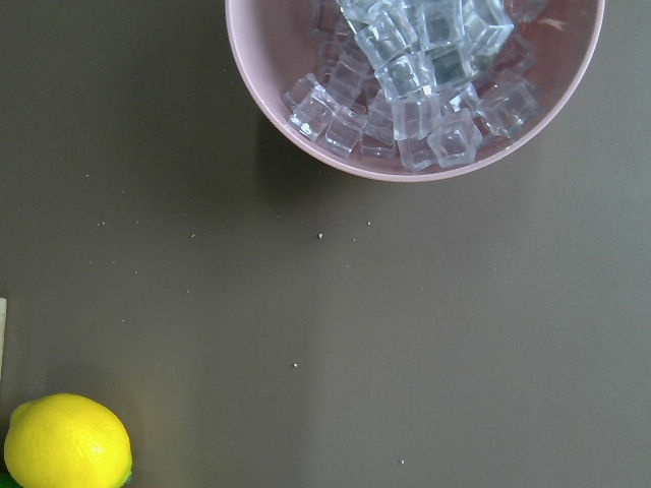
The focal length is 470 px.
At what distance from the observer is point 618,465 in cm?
33.4

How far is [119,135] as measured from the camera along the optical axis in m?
0.370

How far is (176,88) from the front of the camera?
0.365 metres

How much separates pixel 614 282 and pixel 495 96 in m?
0.168

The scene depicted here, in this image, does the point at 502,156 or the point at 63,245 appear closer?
the point at 502,156

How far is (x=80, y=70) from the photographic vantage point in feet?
1.222

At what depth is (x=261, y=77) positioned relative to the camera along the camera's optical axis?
0.276 m

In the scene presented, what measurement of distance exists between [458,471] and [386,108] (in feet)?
0.867

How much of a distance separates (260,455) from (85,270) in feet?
0.656

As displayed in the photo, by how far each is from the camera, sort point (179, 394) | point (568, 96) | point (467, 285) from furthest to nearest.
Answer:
point (179, 394), point (467, 285), point (568, 96)

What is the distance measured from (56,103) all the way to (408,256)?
0.303 m

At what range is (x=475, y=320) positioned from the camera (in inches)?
13.52

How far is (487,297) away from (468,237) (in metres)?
0.046

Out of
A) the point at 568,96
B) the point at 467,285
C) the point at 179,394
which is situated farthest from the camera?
the point at 179,394

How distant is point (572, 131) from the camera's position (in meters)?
0.335

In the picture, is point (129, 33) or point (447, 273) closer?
point (447, 273)

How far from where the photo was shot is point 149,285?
36.8 centimetres

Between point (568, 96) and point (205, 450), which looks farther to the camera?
point (205, 450)

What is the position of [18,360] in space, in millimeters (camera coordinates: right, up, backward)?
(-250, -96, -380)

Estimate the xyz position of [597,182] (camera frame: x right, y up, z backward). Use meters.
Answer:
(0.192, 0.043, -0.334)

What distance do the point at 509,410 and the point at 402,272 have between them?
0.126m

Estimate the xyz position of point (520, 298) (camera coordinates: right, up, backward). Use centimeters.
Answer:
(14.0, -4.0, -34.0)

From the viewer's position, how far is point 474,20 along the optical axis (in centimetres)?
25.4
